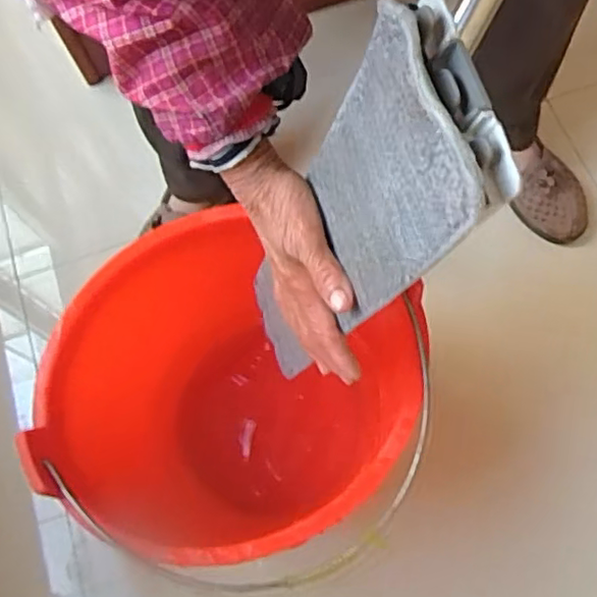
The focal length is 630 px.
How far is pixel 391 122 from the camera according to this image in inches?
11.95

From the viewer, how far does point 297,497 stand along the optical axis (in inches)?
27.77

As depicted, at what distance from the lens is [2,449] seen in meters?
1.544

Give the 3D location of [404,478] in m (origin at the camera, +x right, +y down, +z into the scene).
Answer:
(0.085, 0.143, 0.494)

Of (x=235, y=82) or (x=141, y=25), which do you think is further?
(x=235, y=82)

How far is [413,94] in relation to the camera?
0.270 metres

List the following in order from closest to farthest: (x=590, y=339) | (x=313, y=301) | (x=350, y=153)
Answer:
(x=350, y=153)
(x=313, y=301)
(x=590, y=339)

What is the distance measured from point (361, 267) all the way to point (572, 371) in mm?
577

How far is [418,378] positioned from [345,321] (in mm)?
124

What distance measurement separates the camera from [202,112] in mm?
382

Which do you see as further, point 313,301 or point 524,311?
point 524,311

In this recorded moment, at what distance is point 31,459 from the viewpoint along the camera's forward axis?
491 millimetres

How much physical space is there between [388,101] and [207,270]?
1.439 feet

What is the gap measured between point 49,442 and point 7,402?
1224mm

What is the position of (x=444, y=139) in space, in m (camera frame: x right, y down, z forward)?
(0.060, -0.066, 0.258)

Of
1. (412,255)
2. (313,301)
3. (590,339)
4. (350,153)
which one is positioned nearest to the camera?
(412,255)

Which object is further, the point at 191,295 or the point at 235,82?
the point at 191,295

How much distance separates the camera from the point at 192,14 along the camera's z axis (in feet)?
1.136

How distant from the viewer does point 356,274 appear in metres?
0.389

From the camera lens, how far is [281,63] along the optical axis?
0.393 meters

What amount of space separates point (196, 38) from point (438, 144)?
0.173 m

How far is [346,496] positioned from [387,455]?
4.6 centimetres

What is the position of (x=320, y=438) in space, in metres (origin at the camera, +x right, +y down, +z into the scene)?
(0.026, 0.163, 0.732)
